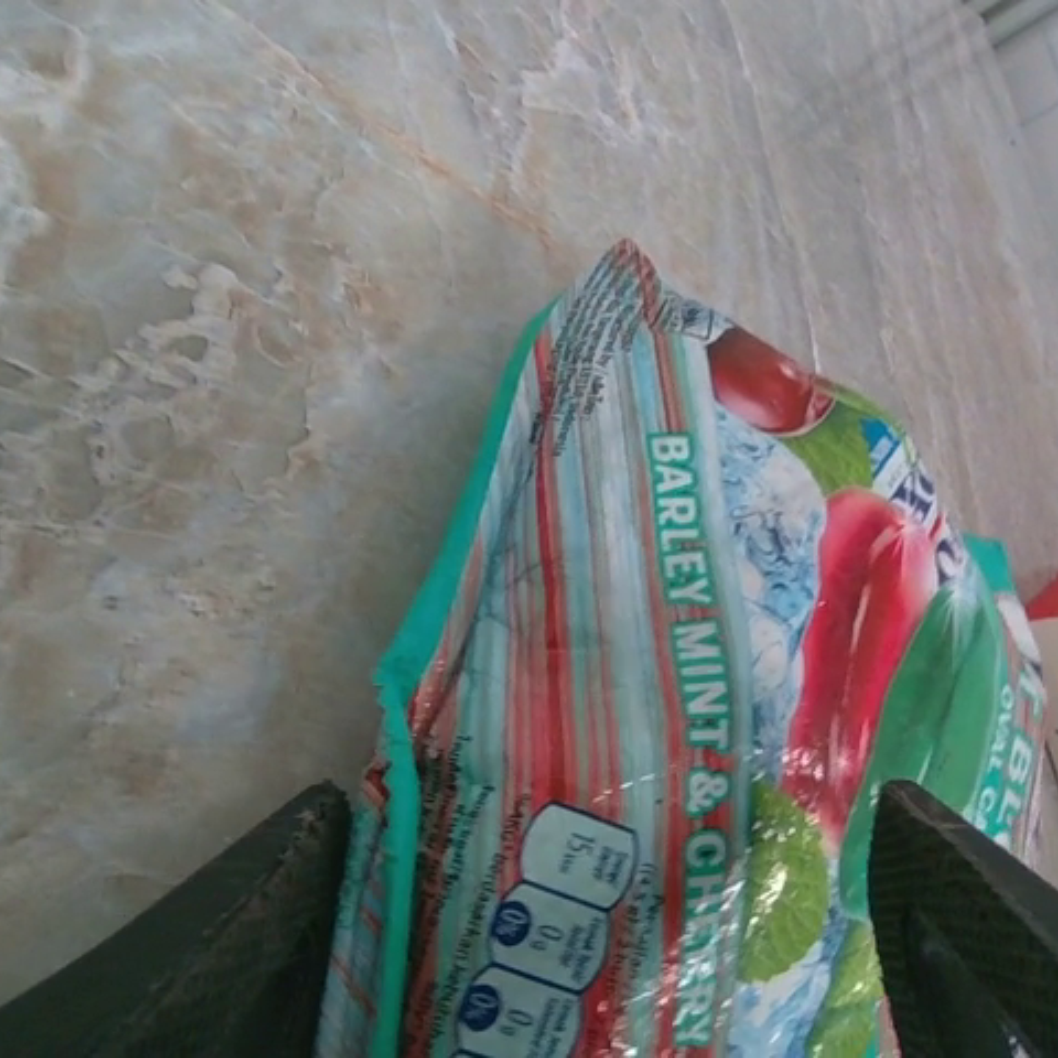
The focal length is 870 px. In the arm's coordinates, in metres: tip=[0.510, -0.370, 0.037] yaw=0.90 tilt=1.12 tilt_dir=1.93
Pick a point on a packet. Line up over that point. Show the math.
Packet: pixel (713, 574)
Spot straight below the gripper: (611, 830)
Error right in the picture ≈ 0.005 m
Error up in the picture ≈ 0.029 m
Picture right, in the arm's axes = (cos(yaw), sin(yaw)) = (cos(0.90), sin(0.90)) = (0.622, 0.783)
Picture up, in the arm's axes = (-sin(yaw), cos(yaw)) = (-0.783, 0.622)
Move = error right × picture right + error up × picture up = 0.005 × (0.622, 0.783) + 0.029 × (-0.783, 0.622) = (-0.020, 0.022) m
Goal = tip + move = (0.510, -0.370) + (-0.020, 0.022) = (0.490, -0.348) m
Length of the move = √((-0.020)² + 0.022²) = 0.030 m
Already lined up (within 0.02 m)? 0.030 ≥ 0.02, so no
